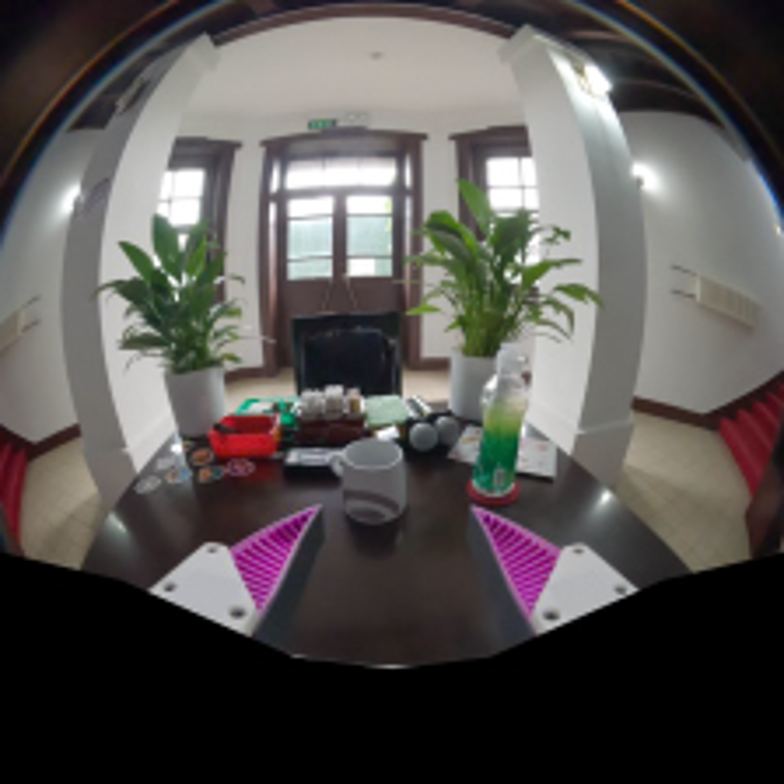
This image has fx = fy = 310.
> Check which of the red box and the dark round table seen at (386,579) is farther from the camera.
red box
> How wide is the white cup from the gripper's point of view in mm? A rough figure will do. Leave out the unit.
84
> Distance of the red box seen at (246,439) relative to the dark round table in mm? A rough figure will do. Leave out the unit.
376
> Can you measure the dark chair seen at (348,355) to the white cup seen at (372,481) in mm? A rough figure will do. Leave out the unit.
754
